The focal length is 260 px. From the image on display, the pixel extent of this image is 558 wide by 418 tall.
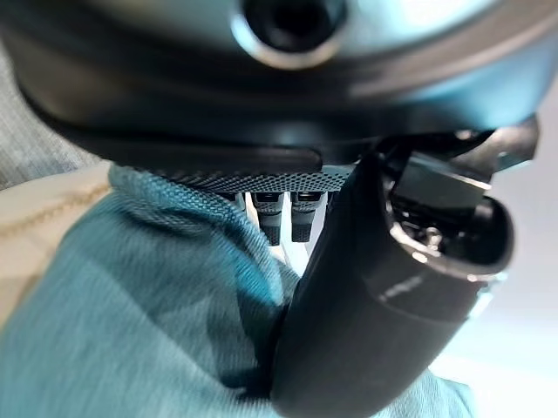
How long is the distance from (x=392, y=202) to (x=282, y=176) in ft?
0.11

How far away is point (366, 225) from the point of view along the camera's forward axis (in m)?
0.06

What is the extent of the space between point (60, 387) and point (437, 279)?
94 mm

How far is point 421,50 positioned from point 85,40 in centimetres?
5.4

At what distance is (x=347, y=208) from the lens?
2.69 inches

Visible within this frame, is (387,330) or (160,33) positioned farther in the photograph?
(387,330)

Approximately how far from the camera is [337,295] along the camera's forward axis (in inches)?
2.74

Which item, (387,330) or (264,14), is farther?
(387,330)

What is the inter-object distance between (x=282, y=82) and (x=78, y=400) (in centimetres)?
8.8

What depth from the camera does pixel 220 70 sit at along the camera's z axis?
4.6cm

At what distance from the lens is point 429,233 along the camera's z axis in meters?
0.06

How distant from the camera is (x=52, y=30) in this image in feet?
0.13

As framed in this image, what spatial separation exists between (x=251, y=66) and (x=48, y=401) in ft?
0.30

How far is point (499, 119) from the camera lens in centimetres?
5.3

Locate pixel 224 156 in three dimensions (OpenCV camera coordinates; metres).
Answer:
(-0.015, -0.014, 0.059)

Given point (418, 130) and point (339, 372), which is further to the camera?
point (339, 372)

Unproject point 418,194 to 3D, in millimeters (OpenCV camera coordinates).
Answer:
(30, -6, 62)

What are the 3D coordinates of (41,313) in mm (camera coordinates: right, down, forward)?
(-72, 27, 75)

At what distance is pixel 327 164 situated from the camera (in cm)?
6.9

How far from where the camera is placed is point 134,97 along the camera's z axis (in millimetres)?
48

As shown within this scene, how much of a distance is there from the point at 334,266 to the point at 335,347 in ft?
0.07
